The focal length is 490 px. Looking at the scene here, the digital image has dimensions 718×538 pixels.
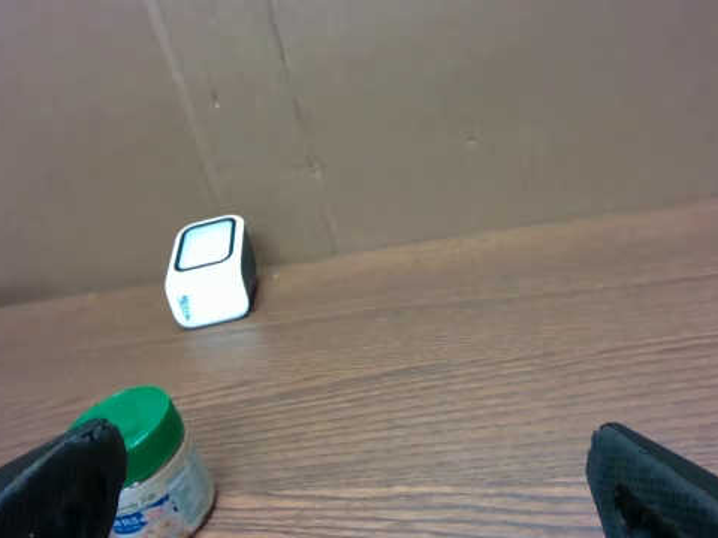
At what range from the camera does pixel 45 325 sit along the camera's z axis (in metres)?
0.672

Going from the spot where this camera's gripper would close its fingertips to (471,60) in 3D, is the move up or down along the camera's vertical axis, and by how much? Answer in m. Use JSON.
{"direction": "up", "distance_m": 0.260}

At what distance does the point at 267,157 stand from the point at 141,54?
0.189 meters

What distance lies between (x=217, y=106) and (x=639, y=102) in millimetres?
479

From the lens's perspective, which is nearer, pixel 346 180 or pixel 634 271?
pixel 634 271

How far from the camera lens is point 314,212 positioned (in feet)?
2.084

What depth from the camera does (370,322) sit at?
48.3cm

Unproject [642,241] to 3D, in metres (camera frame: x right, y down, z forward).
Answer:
(0.293, -0.029, 0.497)

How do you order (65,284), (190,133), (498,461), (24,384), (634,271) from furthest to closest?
(65,284), (190,133), (24,384), (634,271), (498,461)

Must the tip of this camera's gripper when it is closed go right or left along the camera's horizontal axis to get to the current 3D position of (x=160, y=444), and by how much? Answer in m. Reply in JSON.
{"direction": "left", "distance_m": 0.113}

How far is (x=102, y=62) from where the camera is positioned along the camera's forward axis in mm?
586

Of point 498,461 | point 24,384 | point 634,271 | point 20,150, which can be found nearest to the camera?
point 498,461

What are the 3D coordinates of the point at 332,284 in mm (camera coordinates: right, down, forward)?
(-31, 19, 575)

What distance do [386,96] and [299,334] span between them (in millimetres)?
285

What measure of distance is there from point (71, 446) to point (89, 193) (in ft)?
2.293

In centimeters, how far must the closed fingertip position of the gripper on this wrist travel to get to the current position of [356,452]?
25.8

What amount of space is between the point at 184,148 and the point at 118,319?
0.778ft

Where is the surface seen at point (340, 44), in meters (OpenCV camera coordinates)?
(-0.021, -0.249, 0.535)

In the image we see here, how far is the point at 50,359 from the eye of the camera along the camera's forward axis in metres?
0.574

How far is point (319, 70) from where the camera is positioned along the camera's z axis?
55.1 cm

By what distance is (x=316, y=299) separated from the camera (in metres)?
0.553

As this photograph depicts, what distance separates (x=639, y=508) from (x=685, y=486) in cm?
1.4

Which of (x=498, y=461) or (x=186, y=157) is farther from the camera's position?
(x=186, y=157)

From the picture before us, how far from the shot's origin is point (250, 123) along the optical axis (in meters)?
0.592

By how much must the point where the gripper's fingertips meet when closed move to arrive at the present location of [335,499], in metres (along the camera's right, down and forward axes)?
(-0.014, 0.111, 0.210)

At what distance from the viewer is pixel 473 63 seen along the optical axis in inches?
20.57

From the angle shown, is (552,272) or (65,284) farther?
(65,284)
